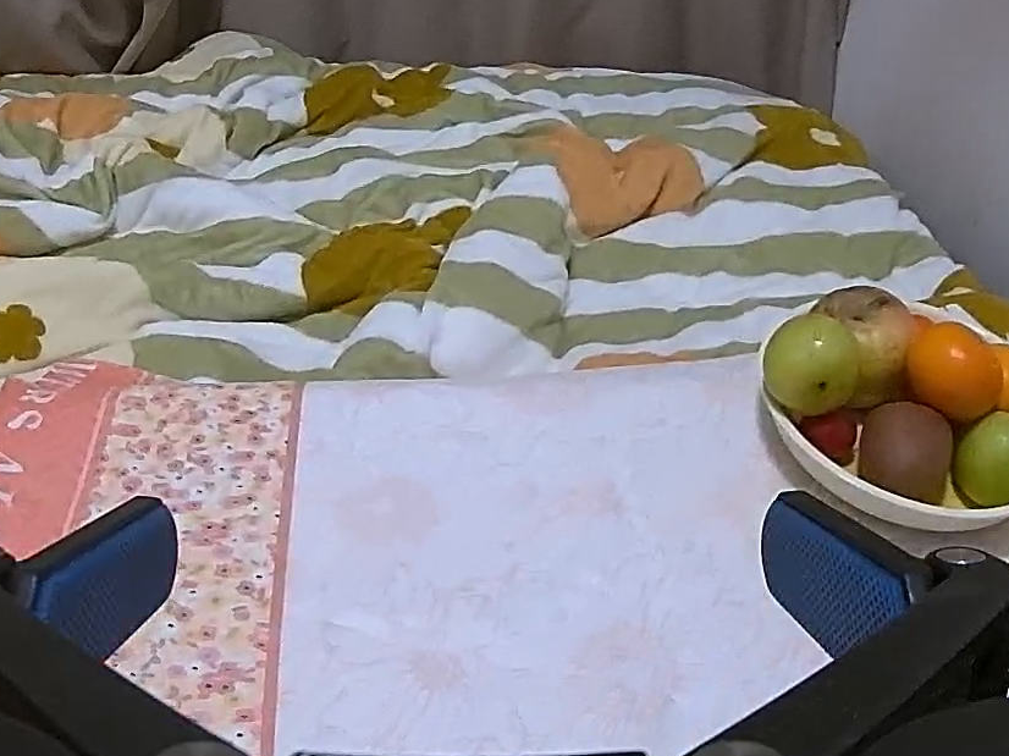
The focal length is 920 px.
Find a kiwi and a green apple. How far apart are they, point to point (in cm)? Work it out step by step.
Kiwi: at (908, 440), depth ~ 43.5 cm
Green apple: at (812, 352), depth ~ 44.7 cm
Offset in the image plane ~ 7.0 cm
Depth offset = 44.7 - 43.5 = 1.2 cm
Straight-line distance = sqrt(offset in the image plane**2 + depth offset**2) = sqrt(7.0**2 + 1.2**2) = 7.1 cm
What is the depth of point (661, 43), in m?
1.627
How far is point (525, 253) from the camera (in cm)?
93.0
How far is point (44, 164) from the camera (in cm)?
105.2
